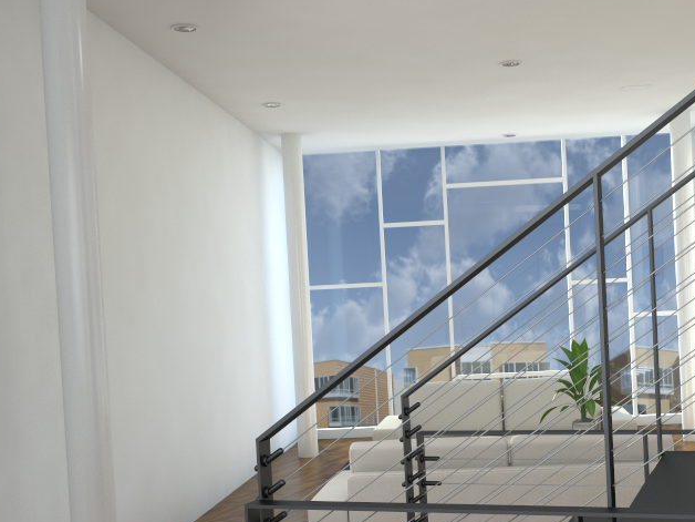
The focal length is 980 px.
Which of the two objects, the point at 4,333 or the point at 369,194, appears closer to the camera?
the point at 4,333

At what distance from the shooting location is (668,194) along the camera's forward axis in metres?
2.58

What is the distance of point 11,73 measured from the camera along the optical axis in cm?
358

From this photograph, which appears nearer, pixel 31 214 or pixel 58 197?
pixel 58 197

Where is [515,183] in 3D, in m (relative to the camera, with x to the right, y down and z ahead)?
(1.40, -0.65, 8.16)

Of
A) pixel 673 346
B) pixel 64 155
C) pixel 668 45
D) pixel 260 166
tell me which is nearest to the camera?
pixel 64 155

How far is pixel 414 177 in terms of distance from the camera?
327 inches

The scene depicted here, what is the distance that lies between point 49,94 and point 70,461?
119cm

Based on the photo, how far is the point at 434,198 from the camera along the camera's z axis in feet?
27.2

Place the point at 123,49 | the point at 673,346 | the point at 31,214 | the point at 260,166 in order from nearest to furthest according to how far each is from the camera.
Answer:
the point at 31,214 → the point at 123,49 → the point at 260,166 → the point at 673,346

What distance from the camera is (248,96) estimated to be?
6.11m

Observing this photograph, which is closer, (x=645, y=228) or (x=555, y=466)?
(x=555, y=466)

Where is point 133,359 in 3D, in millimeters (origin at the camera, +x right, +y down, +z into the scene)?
(-969, 451, 4532)

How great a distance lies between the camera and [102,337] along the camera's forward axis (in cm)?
331

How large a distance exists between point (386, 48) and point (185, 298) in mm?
1698

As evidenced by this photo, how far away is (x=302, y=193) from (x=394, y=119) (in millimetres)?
923

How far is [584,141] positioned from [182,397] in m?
4.43

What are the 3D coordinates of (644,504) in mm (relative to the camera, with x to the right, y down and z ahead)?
(611, 501, 1953)

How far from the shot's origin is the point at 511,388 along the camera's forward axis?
6.40 m

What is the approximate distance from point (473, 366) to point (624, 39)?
148 inches

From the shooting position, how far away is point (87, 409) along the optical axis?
3.26 meters

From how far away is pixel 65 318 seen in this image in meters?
3.27

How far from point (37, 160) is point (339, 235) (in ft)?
15.7
